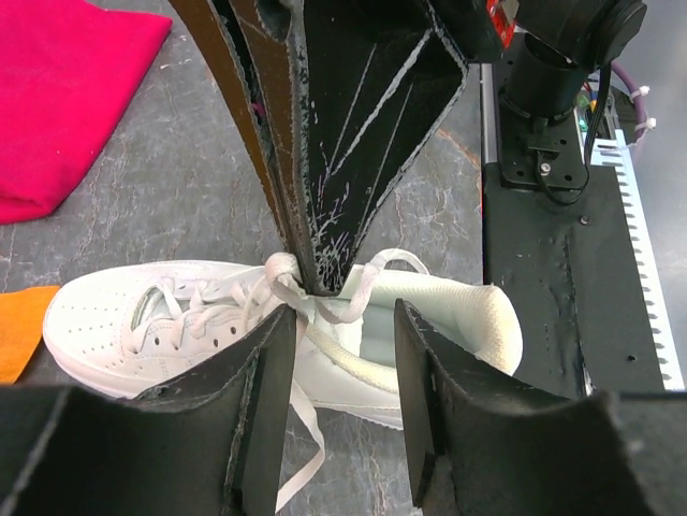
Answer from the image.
Find the real distance, not the image one, between the surface at <279, 301> and the surface at <629, 169>. Round it. ~34cm
Which is closer to the camera if you compare the surface at <325, 285> and the surface at <629, 169>? the surface at <325, 285>
How far off is the surface at <24, 92> from the surface at <467, 118>? Round it. ~42cm
How far does the surface at <279, 301> lie from the point of view of this shot? Round it. ~19cm
